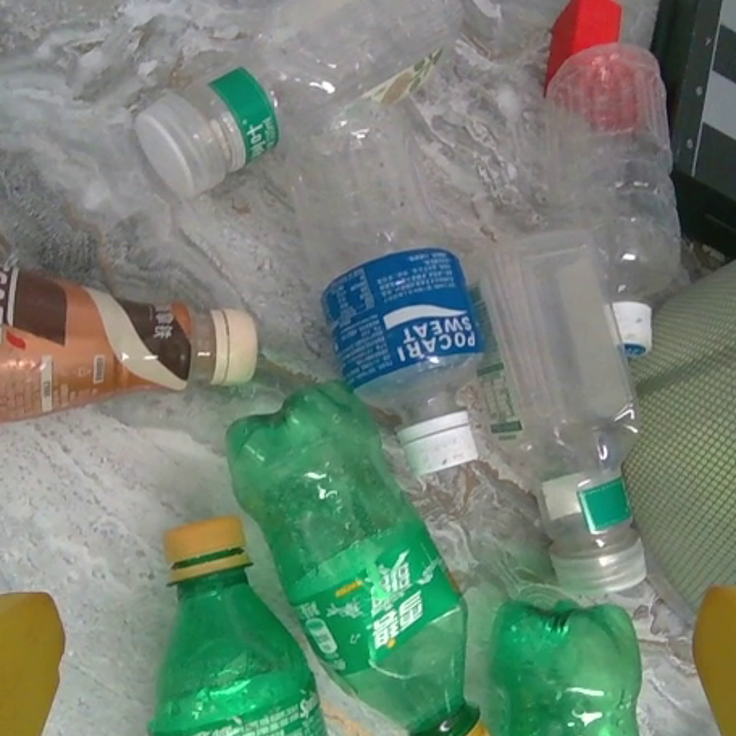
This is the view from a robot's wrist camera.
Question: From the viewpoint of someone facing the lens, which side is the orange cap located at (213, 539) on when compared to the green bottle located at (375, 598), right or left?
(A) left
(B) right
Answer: B

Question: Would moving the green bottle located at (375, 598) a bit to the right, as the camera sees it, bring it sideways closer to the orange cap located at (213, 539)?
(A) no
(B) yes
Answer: A

